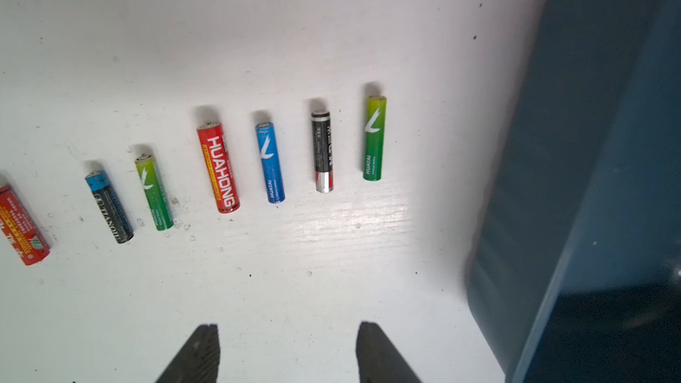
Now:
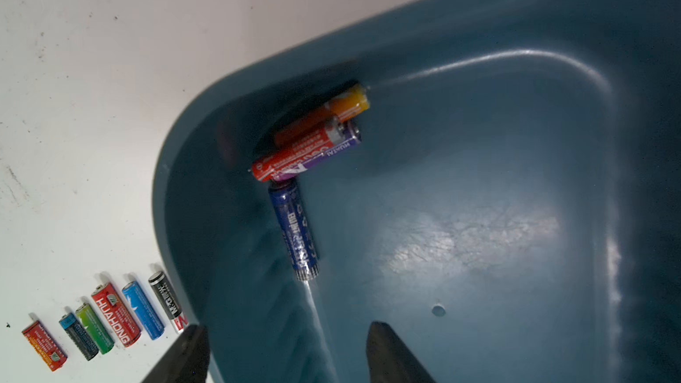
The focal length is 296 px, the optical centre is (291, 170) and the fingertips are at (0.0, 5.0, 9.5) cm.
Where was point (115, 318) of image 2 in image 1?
[225, 169]
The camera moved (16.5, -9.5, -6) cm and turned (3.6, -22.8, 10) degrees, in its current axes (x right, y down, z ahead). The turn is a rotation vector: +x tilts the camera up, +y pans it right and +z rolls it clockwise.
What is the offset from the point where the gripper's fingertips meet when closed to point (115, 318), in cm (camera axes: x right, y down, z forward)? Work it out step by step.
Match in image 1: (225, 169)
Lens distortion: small
Without the rotation = (225, 169) rotated by (-3.6, 22.8, -10) degrees = (346, 189)
Parallax in x = 346 - 115 = 231 px
Pixels from centre = 346 - 291 = 55 px
Depth = (focal length × move right - pixels from centre × move ahead) / parallax = (296 × 16.5 - 55 × (-6)) / 231 = (4884 - (-330)) / 231 = 5214 / 231 = 22.6 cm
Right of the camera ≈ -13.5 cm
Down from the camera ≈ 10.5 cm
Offset = (right, down, depth) - fingertips = (-13.5, 10.5, 22.6) - (0.0, 5.0, 9.5) = (-13.5, 5.5, 13.1) cm
If I closed now, would that point be between the fingertips? no
